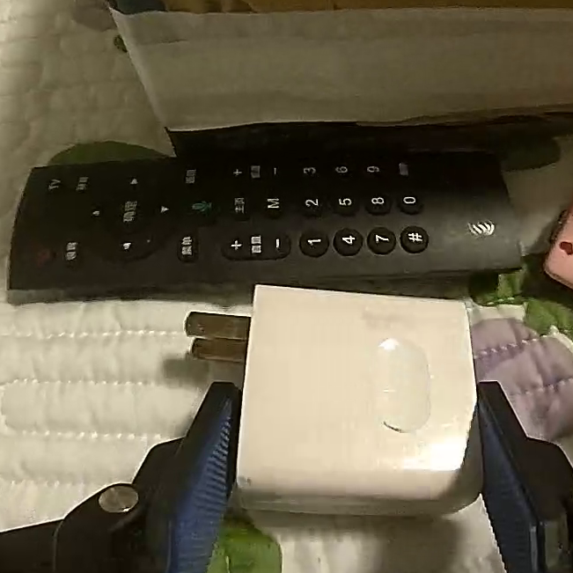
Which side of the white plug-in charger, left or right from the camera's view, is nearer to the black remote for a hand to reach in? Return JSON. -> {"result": "left"}
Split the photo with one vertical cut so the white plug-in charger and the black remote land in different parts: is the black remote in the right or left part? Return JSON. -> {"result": "left"}
